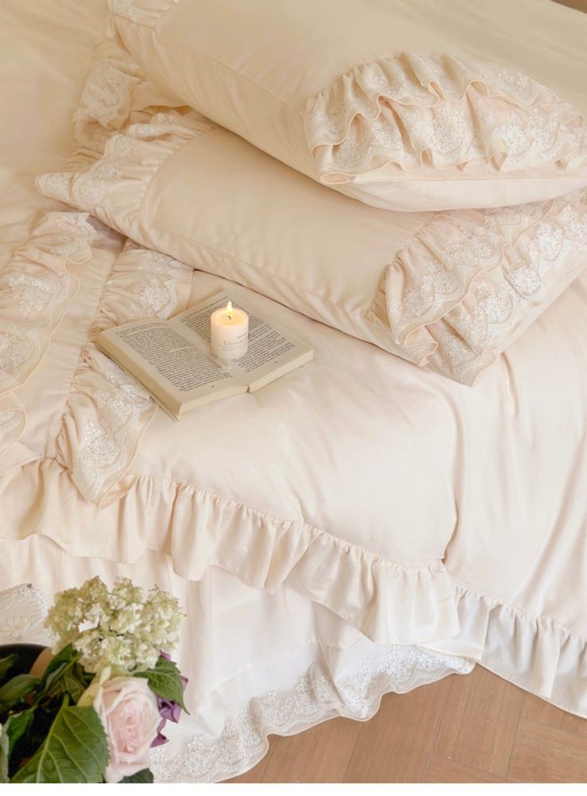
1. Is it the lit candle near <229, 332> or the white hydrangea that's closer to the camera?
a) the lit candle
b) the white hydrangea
b
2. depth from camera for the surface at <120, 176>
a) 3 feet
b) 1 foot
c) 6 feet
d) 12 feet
c
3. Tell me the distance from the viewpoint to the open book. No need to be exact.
6 feet.
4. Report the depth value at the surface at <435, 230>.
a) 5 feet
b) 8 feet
a
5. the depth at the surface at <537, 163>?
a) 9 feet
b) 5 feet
b
